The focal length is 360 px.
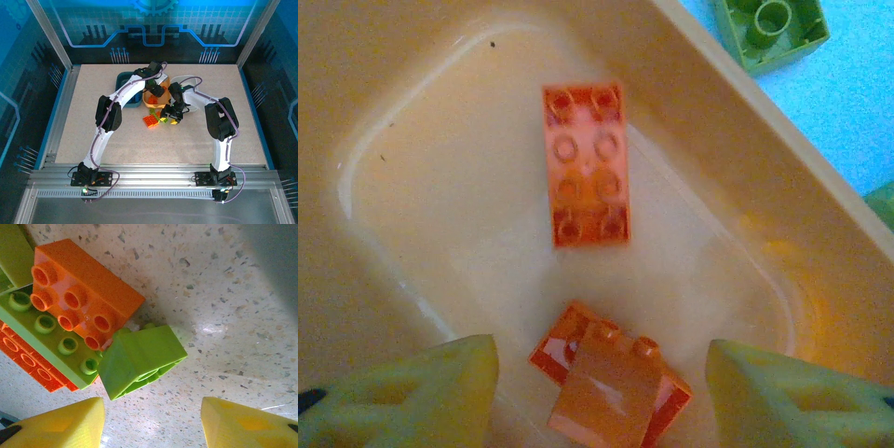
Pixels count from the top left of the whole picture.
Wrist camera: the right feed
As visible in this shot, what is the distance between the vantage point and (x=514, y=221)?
0.538 ft

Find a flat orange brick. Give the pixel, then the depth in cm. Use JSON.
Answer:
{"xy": [587, 163], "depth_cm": 14.0}

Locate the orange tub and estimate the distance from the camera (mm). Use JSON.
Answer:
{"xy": [736, 149], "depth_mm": 128}

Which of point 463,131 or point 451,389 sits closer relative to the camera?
point 451,389

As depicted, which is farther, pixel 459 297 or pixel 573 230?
pixel 459 297

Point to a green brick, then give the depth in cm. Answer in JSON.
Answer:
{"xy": [768, 32], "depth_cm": 14.7}

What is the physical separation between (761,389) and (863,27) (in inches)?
6.80

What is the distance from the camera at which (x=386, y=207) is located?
0.166 m

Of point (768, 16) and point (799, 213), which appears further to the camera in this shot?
point (768, 16)

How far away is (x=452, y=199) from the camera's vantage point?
16.5 cm

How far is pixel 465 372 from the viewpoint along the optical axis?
0.242ft

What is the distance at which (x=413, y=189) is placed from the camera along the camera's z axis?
166mm

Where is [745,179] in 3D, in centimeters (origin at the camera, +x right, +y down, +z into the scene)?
(5.7, -1.7, 13.8)

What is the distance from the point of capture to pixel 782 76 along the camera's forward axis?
0.160 meters

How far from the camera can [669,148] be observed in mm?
159

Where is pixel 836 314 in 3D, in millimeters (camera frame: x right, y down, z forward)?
(93, 35, 139)

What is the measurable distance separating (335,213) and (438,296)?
0.191 ft

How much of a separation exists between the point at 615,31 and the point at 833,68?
0.328 ft

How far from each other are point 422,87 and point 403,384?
0.453ft

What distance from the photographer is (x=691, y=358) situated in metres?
0.161
